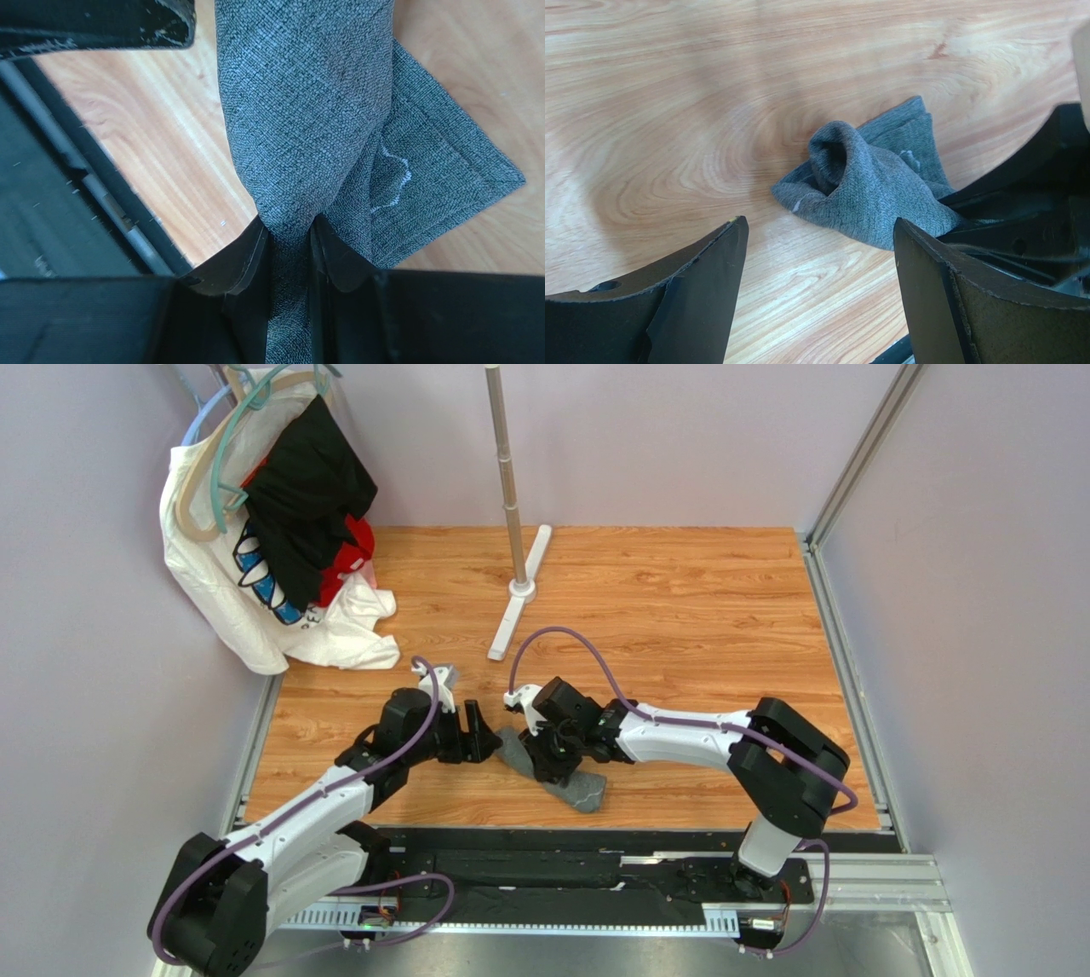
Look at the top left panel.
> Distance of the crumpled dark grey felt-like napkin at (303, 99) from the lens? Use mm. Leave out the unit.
103
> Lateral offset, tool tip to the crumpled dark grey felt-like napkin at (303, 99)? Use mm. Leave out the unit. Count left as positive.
-5
